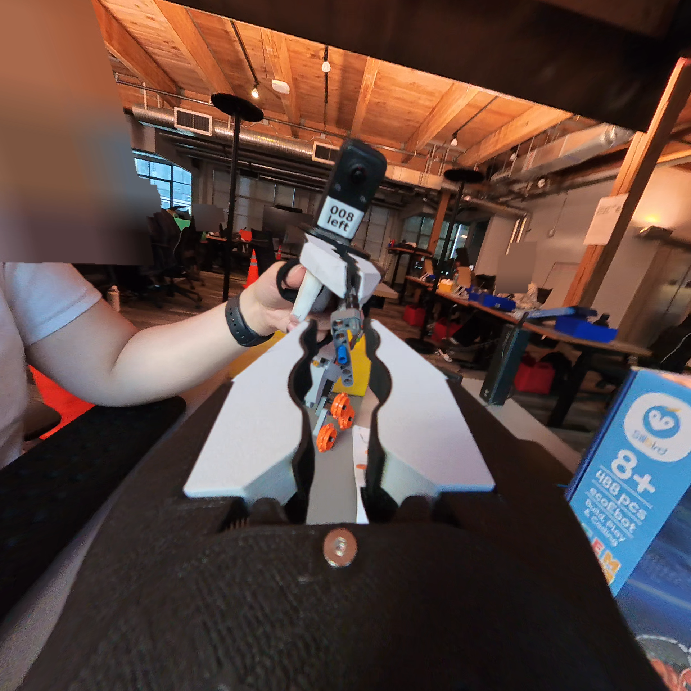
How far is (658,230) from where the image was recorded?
4480 millimetres

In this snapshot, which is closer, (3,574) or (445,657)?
(445,657)

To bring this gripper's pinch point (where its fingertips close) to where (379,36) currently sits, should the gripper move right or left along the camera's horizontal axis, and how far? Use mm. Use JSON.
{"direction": "right", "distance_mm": 253}

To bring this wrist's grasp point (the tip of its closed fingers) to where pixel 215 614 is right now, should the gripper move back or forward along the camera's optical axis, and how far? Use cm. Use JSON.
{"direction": "back", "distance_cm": 11.0}

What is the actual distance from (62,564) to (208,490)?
0.935 ft

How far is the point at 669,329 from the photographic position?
7.742 ft

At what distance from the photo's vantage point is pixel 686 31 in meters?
2.12

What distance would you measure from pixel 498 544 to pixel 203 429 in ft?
0.24

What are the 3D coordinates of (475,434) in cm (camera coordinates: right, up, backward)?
(3.4, -2.3, -7.6)

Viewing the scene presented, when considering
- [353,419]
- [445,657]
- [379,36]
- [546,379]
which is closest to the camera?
[445,657]

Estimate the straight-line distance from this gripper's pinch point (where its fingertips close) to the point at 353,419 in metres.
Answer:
0.37

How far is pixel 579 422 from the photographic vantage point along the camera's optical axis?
2.38m

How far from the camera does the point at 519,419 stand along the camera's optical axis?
62.2 cm

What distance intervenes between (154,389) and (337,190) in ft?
1.07

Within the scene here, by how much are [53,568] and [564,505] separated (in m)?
0.34

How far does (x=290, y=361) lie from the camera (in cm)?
10.2

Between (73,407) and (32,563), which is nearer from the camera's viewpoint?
(32,563)

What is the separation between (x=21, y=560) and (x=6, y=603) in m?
0.02

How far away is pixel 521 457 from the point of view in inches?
2.74

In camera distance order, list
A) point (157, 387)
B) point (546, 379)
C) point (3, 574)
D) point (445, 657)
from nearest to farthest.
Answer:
point (445, 657), point (3, 574), point (157, 387), point (546, 379)

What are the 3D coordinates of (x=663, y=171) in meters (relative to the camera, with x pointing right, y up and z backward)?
(4.988, 2.732, -4.543)

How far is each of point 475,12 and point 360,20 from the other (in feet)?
2.82

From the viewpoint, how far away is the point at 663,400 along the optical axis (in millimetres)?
202

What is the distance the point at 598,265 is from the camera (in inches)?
112.54

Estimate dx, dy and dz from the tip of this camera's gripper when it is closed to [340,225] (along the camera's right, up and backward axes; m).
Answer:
(-0.003, 0.109, -0.140)

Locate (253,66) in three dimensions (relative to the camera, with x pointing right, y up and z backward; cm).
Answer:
(-146.5, 445.1, -461.7)

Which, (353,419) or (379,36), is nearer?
(353,419)
